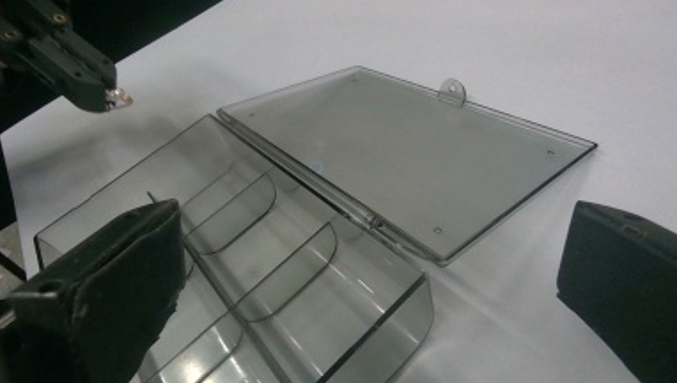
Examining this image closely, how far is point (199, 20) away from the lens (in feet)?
1.69

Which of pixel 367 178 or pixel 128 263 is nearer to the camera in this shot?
pixel 128 263

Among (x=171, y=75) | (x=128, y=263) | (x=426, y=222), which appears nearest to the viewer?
(x=128, y=263)

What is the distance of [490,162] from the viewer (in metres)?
0.21

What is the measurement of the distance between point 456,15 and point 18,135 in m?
0.49

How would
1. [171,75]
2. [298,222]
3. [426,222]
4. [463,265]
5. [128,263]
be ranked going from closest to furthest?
[128,263], [463,265], [426,222], [298,222], [171,75]

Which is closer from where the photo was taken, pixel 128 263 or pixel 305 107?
pixel 128 263

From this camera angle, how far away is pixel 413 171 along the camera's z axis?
0.22 metres

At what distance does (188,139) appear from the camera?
0.784 feet

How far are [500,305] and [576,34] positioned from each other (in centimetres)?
21.0

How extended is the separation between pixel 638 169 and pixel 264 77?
0.933ft

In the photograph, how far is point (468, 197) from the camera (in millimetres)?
200

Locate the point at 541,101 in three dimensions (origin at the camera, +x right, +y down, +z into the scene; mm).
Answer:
(121, -53, 231)

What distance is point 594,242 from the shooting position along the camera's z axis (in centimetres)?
7.5

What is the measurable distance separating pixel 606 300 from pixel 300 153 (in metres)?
0.21

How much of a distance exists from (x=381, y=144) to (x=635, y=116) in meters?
0.14

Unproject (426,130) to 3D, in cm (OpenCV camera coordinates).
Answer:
(5.5, -3.8, 24.3)

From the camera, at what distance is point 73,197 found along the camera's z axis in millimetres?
310

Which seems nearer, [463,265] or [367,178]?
[463,265]

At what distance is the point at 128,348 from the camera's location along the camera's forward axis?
6.6 centimetres

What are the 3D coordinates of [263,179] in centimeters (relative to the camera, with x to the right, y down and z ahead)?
(-5.0, -0.8, 25.2)

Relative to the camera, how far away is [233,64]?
0.39 m

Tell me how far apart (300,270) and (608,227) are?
5.81 inches
